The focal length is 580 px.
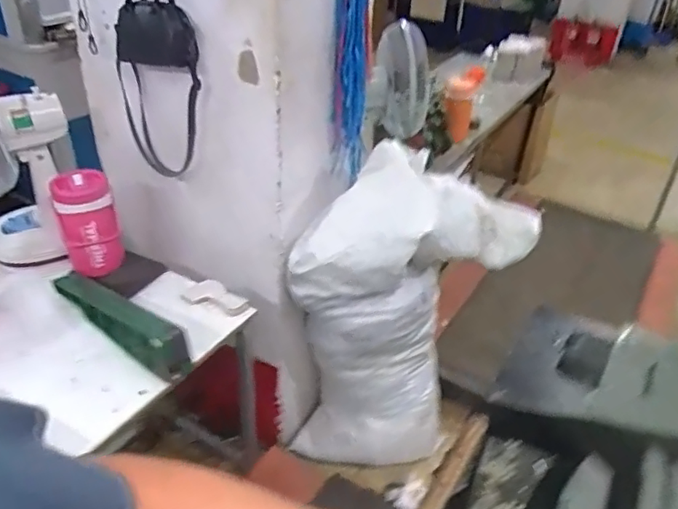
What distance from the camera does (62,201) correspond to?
136.7 centimetres

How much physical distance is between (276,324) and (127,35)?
842mm

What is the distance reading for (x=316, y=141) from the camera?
4.935ft

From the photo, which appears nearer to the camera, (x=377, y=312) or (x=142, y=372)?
(x=142, y=372)

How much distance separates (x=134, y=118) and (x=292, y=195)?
17.35 inches

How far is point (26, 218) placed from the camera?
5.310 ft

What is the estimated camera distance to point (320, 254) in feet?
4.52

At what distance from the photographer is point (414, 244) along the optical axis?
134.2 centimetres

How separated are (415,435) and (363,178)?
0.93 metres

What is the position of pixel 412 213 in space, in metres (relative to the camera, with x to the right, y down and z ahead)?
(0.169, -0.095, 1.338)

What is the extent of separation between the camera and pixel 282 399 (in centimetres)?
187.1

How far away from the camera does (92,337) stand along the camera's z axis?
131.2 cm

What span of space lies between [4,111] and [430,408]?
150.1cm

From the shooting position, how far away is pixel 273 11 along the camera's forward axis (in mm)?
1206

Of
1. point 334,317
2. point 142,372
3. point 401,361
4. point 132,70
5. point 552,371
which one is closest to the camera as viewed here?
point 552,371

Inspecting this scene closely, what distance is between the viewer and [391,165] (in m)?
1.41

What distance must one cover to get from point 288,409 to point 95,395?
824 millimetres

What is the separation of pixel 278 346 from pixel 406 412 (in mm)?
496

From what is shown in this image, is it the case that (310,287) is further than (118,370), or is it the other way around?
(310,287)

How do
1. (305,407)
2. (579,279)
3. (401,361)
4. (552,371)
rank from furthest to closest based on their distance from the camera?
1. (579,279)
2. (305,407)
3. (401,361)
4. (552,371)

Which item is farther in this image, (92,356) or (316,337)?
(316,337)

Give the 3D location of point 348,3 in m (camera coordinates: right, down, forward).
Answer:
(0.024, -0.608, 1.401)

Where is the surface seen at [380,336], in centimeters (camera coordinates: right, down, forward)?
(11.5, 22.5, 159.2)
